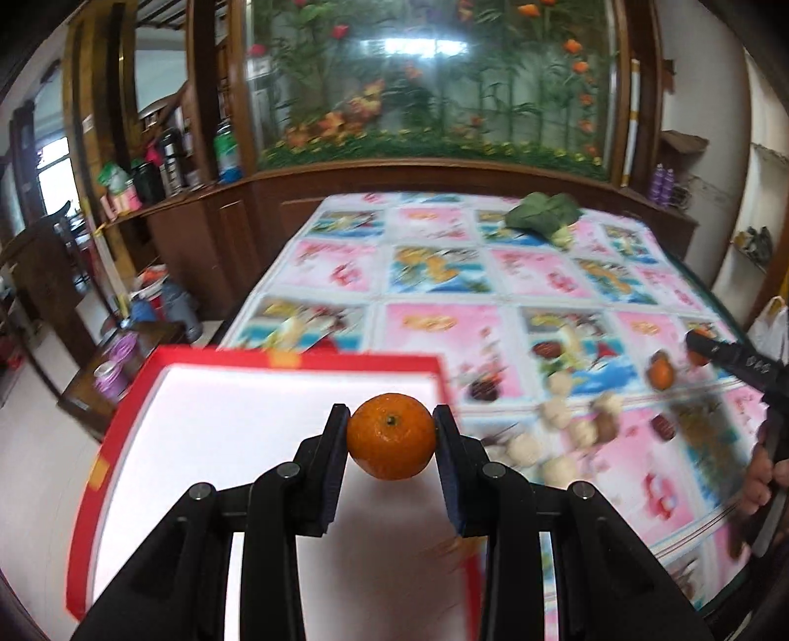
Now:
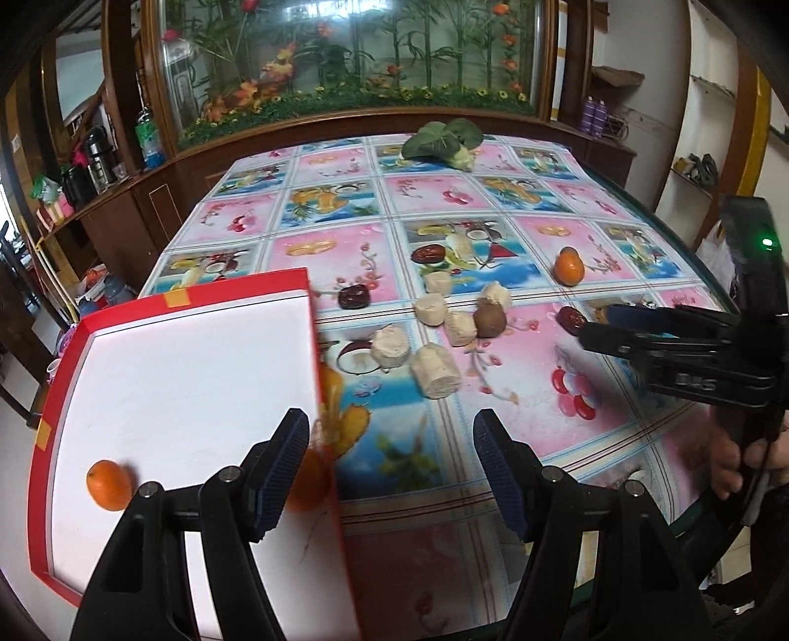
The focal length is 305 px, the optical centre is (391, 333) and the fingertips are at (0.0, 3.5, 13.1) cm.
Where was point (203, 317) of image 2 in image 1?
[315, 382]
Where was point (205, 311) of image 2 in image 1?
[318, 377]
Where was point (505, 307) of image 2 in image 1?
[618, 417]
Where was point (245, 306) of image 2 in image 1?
[366, 382]
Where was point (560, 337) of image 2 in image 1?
[653, 443]
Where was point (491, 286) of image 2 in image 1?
[608, 395]
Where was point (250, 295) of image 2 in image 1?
[373, 372]
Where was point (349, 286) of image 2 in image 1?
[482, 381]
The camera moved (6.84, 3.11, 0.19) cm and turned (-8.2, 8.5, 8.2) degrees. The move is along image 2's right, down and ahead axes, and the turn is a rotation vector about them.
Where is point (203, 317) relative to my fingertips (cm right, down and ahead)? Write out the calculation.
Match in image 1: (315, 382)
Lens distortion: too large to triangulate
Estimated depth ≈ 21.8 cm
Right of the camera ≈ -15.5 cm
Down from the camera ≈ -1.3 cm
Offset = (right, down, depth) − fingertips = (-15.5, -1.3, 21.8) − (0.0, 3.5, 13.1) = (-15.5, -4.8, 8.7) cm
Between the fingers? no
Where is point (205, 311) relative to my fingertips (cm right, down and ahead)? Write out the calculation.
Match in image 1: (318, 377)
Lens distortion: too large to triangulate
Estimated depth ≈ 22.1 cm
Right of the camera ≈ -15.5 cm
Down from the camera ≈ -1.9 cm
Offset = (right, down, depth) − fingertips = (-15.5, -1.9, 22.1) − (0.0, 3.5, 13.1) = (-15.5, -5.4, 9.0) cm
Between the fingers? no
